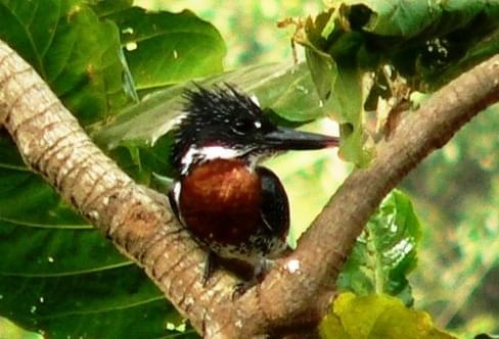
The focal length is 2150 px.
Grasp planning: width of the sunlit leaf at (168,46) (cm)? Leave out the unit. 9
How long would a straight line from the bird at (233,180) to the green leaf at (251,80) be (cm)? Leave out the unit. 12
